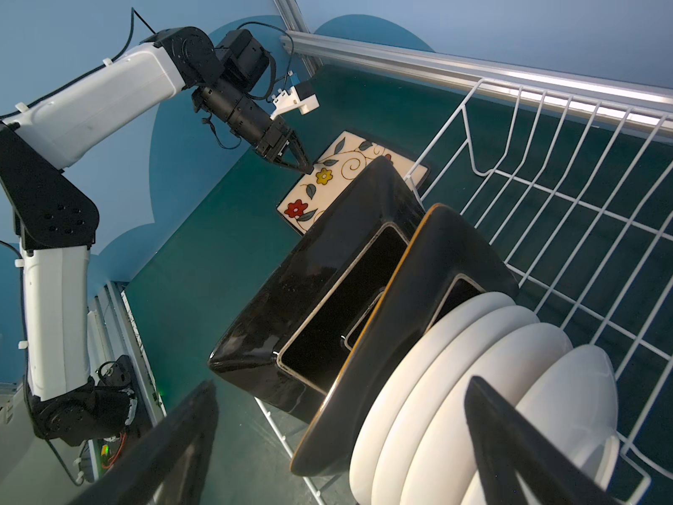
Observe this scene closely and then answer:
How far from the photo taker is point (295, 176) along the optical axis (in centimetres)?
58.8

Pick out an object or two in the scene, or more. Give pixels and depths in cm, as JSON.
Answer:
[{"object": "black plates", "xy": [322, 270], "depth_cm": 22.6}, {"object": "white plates", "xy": [431, 394], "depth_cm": 18.0}, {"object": "dish rack", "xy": [575, 187], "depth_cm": 35.7}]

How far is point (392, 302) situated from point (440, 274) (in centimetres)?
3.7

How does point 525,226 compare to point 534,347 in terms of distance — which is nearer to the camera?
point 534,347

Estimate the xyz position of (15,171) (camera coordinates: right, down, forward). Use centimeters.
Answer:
(-31.1, -7.2, 26.5)

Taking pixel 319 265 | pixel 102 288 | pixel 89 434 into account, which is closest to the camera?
pixel 319 265

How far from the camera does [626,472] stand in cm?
26.3

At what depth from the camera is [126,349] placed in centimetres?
57.3

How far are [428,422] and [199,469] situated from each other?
0.449 ft

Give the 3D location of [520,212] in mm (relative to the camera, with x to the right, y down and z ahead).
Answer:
(241, -50, 371)

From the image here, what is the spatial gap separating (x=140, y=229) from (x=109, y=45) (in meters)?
0.354

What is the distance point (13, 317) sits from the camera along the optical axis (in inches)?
22.93

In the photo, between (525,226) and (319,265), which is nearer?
(319,265)

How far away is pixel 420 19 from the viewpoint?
1.474 ft

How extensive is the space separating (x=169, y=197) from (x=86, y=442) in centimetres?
46.5

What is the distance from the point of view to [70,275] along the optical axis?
1.117 ft

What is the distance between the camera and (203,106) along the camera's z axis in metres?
0.425

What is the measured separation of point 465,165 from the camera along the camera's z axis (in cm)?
43.3
